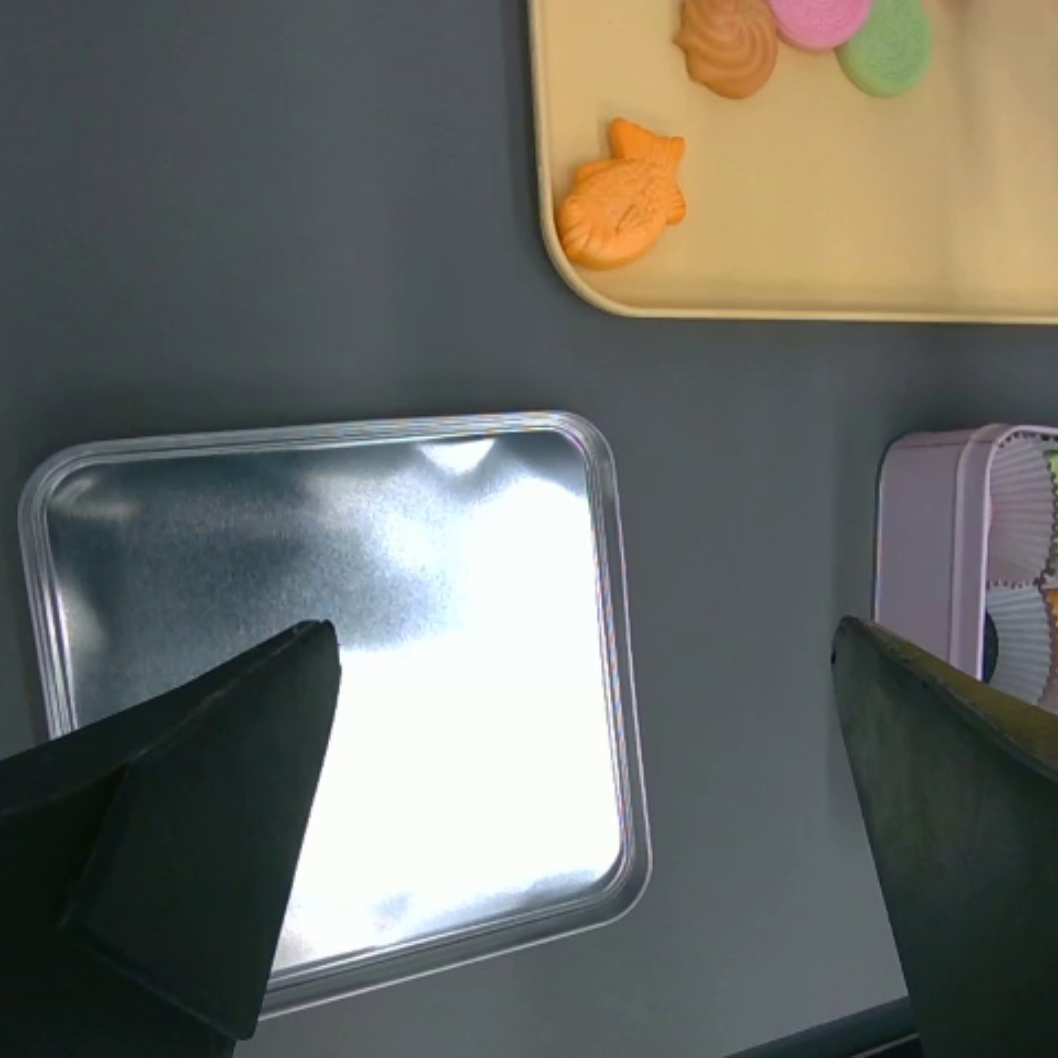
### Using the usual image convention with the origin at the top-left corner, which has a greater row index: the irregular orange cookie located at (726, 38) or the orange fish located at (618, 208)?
the orange fish

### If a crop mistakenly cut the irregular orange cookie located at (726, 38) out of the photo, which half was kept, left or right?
left

